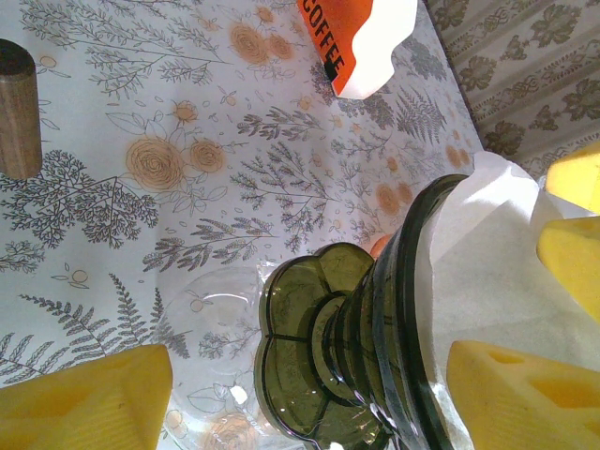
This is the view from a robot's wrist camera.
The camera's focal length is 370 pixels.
I need to know: is the point at column 166, row 250 nearer the camera than the dripper @ column 376, row 319 is? True or false?
false
I need to know: is the point at column 468, row 168 nearer the camera than the point at column 128, row 241 is? True or false?
false
I need to know: is the point at column 555, row 109 nearer the camera than the point at column 129, row 302 is? True or false?
false
